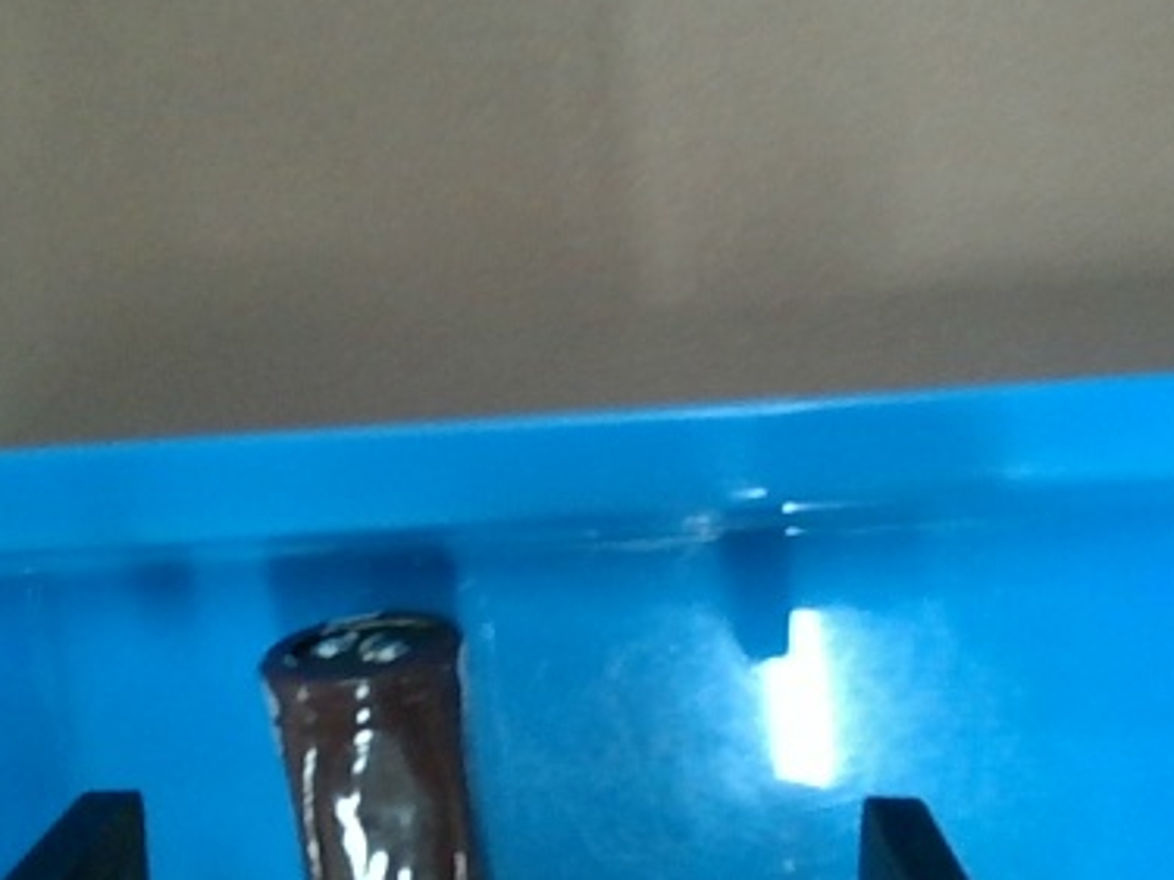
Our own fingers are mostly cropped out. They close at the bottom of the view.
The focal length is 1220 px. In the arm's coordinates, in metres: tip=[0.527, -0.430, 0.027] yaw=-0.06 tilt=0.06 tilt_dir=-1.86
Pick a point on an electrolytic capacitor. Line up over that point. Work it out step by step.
Electrolytic capacitor: at (386, 840)
Spot straight below the gripper: (519, 758)
Gap right in the picture ≈ -0.017 m
Gap up in the picture ≈ 0.001 m
Picture right, in the arm's axes = (cos(yaw), sin(yaw)) = (cos(-0.06), sin(-0.06)) = (0.998, -0.060)
Picture up, in the arm's axes = (-sin(yaw), cos(yaw)) = (0.060, 0.998)
Move = gap right * picture right + gap up * picture up = -0.017 * (0.998, -0.060) + 0.001 * (0.060, 0.998) = (-0.017, 0.002) m
Goal = tip + move = (0.527, -0.430) + (-0.017, 0.002) = (0.510, -0.428) m
Length of the move = sqrt((-0.017)^2 + 0.002^2) = 0.017 m
Lined up to begin with (within 0.02 m)? 0.017 < 0.02, so yes
